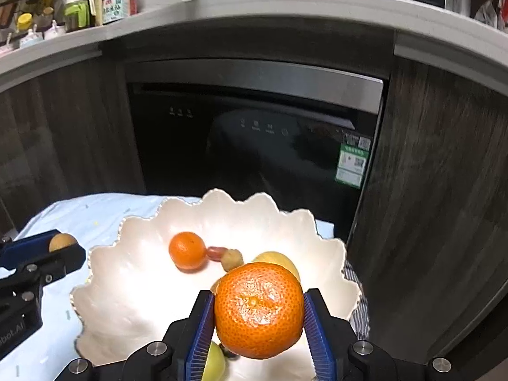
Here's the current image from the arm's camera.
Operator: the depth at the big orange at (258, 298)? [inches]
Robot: From where the picture was taken, the big orange at (258, 298) is about 4.2in away.
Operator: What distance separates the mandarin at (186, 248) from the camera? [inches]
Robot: Relative to the camera, the mandarin at (186, 248) sits at a depth of 12.2in.
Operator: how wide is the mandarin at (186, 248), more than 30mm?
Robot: yes
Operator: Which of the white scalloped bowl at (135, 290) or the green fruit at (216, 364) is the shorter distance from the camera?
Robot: Between the white scalloped bowl at (135, 290) and the green fruit at (216, 364), the one more in the foreground is the green fruit.
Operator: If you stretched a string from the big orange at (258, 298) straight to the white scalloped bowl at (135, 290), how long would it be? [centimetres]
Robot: The estimated distance from the white scalloped bowl at (135, 290) to the big orange at (258, 298) is 23.8cm.
